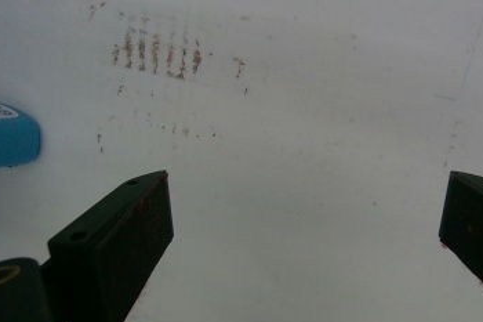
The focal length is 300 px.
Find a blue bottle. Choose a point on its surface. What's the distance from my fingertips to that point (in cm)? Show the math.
Where the fingertips would meet: pixel (300, 188), depth ~ 11.2 cm
Blue bottle: pixel (11, 129), depth ~ 21.8 cm
Ahead = object depth - fingertip depth = 21.8 - 11.2 = 10.6 cm
Right of the fingertips ~ -20.3 cm
Down from the fingertips ~ -3.6 cm
Distance = sqrt(ahead**2 + right**2 + down**2) = sqrt(10.6**2 + (-20.3)**2 + (-3.6)**2) = 23.2 cm
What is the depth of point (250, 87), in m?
0.211
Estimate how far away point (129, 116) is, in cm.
22.6
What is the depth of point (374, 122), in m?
0.206
